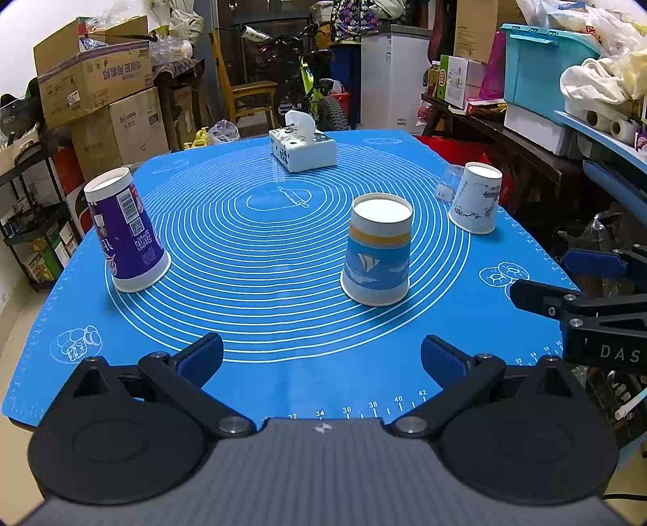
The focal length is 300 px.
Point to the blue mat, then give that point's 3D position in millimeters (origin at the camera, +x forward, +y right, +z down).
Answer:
(283, 376), at (222, -31, 88)

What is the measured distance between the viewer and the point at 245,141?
2.263 ft

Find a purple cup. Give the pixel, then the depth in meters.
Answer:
(125, 231), 0.262 meters

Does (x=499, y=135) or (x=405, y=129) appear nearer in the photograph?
(x=499, y=135)

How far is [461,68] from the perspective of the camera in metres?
0.903

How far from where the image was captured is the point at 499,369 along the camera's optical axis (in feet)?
0.257

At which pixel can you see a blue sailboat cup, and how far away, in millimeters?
(378, 255), 247 millimeters

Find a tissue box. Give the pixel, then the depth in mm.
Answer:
(303, 150), 491 mm

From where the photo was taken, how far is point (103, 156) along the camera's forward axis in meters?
0.878

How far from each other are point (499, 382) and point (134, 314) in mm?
320

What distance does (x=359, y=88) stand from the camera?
78.93 inches

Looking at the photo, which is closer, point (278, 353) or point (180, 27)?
point (278, 353)

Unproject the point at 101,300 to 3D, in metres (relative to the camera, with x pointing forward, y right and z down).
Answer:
(0.284, -0.262, 0.044)

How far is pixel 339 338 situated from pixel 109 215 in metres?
0.253

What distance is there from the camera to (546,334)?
0.233 metres

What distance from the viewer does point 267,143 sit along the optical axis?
25.87 inches

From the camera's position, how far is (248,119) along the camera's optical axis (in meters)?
2.647

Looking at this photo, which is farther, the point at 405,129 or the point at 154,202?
the point at 405,129

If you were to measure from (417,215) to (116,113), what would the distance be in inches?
42.97

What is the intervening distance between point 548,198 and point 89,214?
1.767 metres

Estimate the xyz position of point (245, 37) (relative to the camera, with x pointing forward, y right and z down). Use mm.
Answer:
(1227, -413, -1193)
